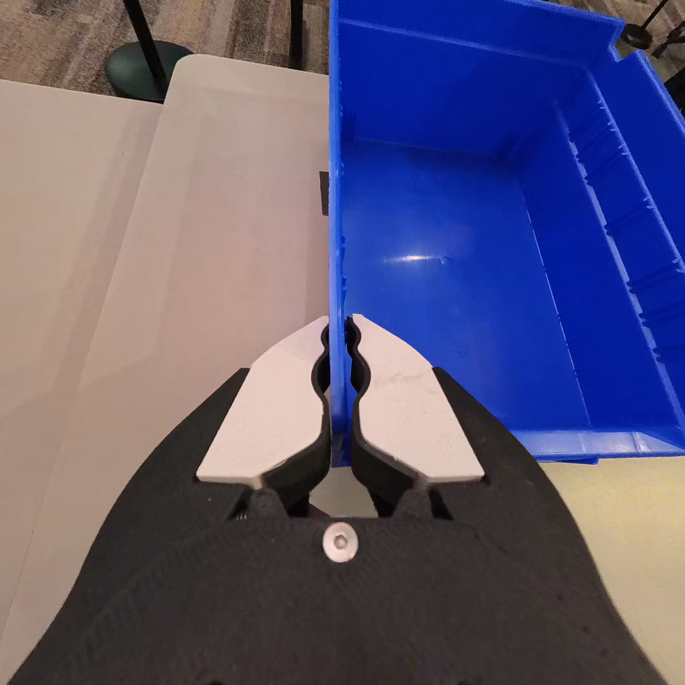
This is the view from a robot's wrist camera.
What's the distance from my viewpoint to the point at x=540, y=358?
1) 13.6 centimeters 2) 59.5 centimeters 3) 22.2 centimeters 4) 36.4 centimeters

3) 22.2 centimeters

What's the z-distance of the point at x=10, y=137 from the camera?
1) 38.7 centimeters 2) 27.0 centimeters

2) 27.0 centimeters

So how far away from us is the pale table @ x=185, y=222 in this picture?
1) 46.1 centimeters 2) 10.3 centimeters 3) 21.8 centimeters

3) 21.8 centimeters

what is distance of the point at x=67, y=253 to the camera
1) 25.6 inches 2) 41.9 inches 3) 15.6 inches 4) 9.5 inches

4) 9.5 inches

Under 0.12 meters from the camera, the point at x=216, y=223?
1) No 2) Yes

1) No

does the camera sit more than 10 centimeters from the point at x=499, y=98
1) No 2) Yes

2) Yes

